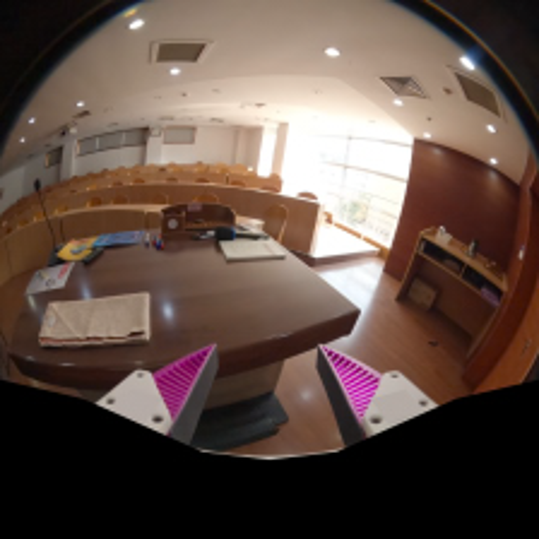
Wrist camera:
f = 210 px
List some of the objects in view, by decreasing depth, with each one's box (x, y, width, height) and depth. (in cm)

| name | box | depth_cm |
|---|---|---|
| wooden chair | [192, 192, 27, 13] | 295.8 |
| wooden chair | [149, 192, 19, 13] | 264.8 |
| cardboard box | [407, 277, 31, 33] | 261.3 |
| wooden chair | [262, 205, 27, 38] | 253.7 |
| black microphone | [214, 226, 56, 15] | 96.3 |
| white notebook | [219, 238, 67, 24] | 90.6 |
| blue book | [91, 231, 53, 17] | 87.7 |

